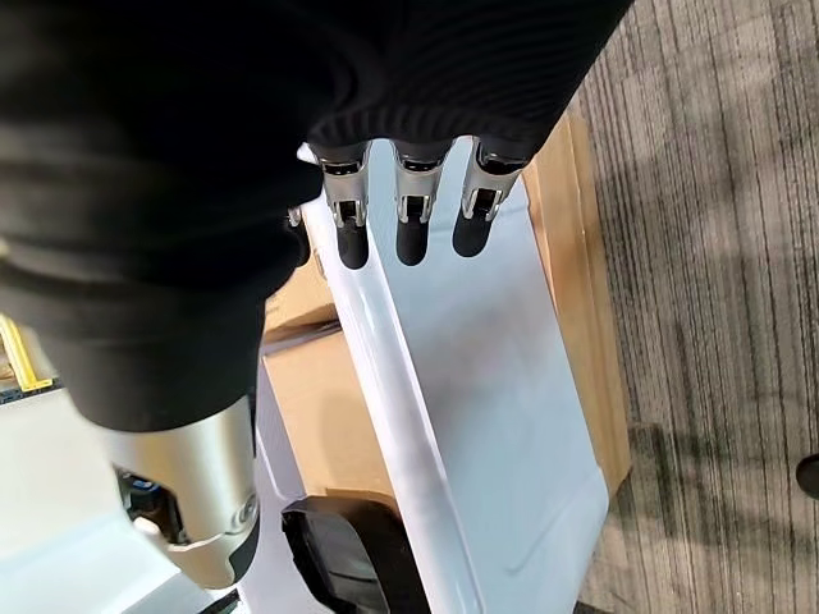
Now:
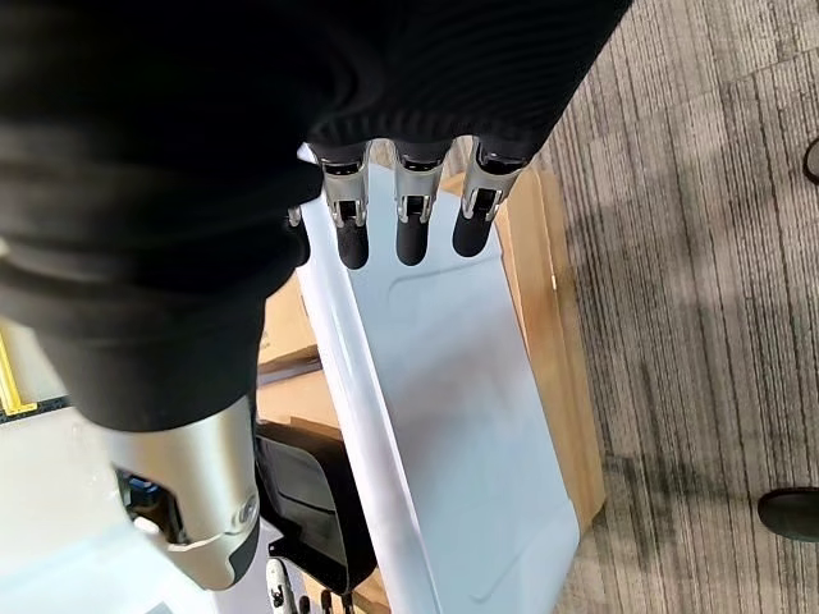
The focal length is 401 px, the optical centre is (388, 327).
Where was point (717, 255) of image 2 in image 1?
[764, 201]
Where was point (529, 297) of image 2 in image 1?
[557, 252]
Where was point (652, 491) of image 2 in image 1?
[681, 457]
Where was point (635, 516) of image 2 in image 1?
[662, 482]
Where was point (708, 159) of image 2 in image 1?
[757, 93]
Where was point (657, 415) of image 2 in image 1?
[690, 376]
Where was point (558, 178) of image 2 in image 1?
[588, 122]
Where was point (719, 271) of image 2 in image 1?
[766, 219]
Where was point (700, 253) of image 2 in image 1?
[745, 200]
